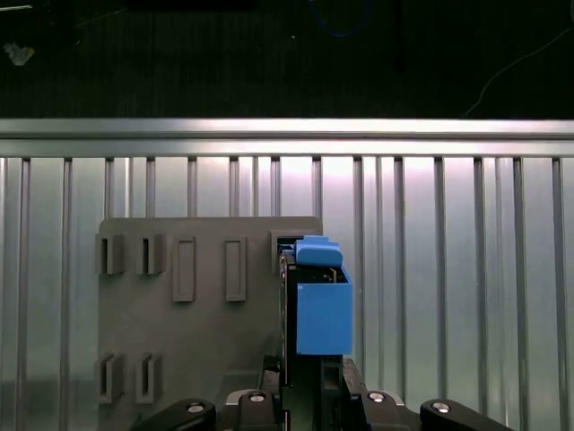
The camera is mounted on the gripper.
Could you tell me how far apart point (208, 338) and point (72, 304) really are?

Approximately 13.2 centimeters.

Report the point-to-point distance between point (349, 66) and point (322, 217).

Approximately 98.5 centimeters.

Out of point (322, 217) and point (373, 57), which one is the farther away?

Point (373, 57).

